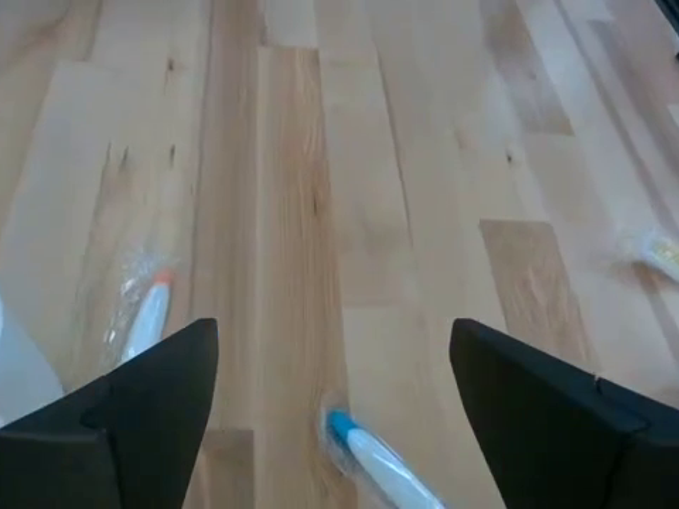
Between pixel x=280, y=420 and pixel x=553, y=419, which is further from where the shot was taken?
Probably pixel x=280, y=420.
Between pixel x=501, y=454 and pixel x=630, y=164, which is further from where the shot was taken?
Probably pixel x=630, y=164.
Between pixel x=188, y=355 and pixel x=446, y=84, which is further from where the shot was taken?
Probably pixel x=446, y=84.
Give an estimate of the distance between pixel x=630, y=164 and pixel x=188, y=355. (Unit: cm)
Close to 34.5 centimeters.
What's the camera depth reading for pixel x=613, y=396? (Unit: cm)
The camera is 7.2 centimeters from pixel x=613, y=396.
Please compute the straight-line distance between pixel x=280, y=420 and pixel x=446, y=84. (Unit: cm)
Best guess: 26.1 centimeters.
